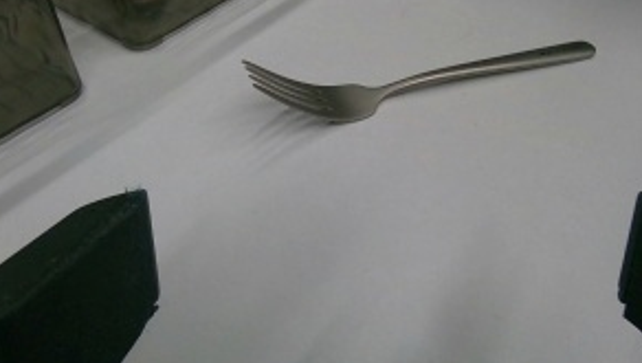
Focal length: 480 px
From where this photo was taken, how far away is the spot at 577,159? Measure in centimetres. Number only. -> 19.8
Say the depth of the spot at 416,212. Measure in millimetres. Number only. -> 176
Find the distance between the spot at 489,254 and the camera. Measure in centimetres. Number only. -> 16.6
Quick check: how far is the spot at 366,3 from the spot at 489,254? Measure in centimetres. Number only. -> 16.9
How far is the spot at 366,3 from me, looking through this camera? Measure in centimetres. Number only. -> 27.1
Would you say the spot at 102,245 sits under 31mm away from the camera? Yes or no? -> no
